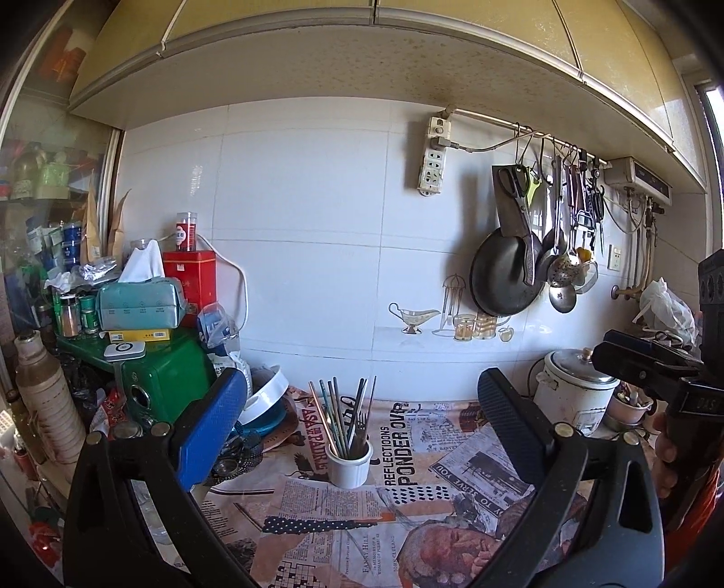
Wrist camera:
> Depth difference? the red tin near (190, 281) vs. the green box near (168, 385). Report lengths in centimeters. Leave out the unit.
16.1
> the camera and the newspaper-print cloth near (407, 520) more than 17 cm apart?
yes
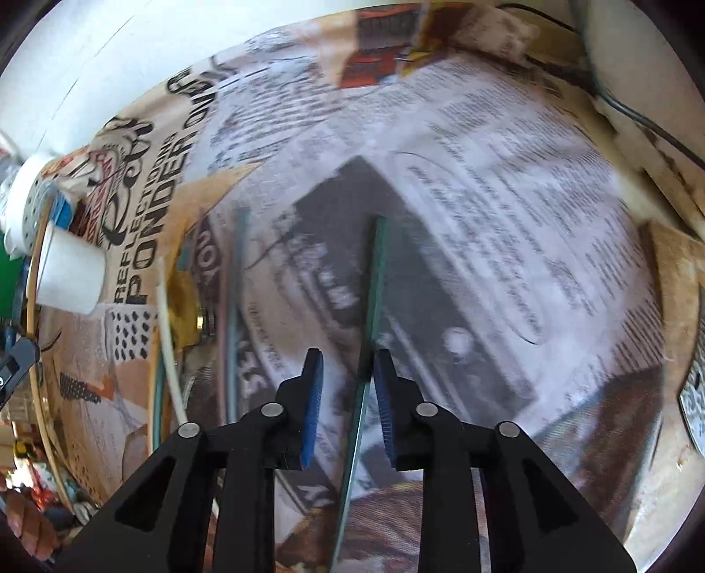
> Depth difference? pixel (128, 198) vs. pixel (579, 277). Report lengths in centimeters. Leave out the unit.
13.2
> the camera and the green chopstick near (375, 282) more than 26 cm apart?
no
